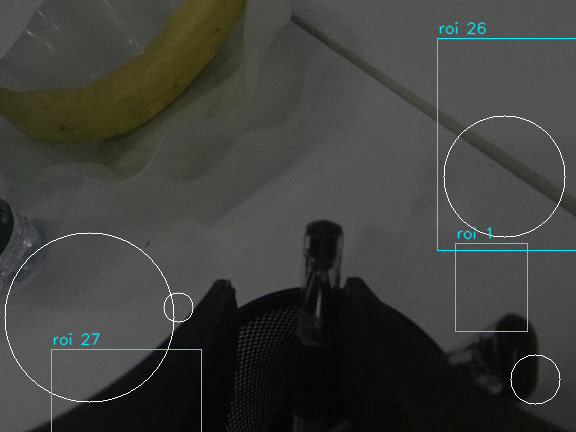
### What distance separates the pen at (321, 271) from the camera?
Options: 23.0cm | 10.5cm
10.5cm

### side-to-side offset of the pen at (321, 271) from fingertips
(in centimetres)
Right: 0.8cm.

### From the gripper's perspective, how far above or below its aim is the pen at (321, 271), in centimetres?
Up: 1.4cm.

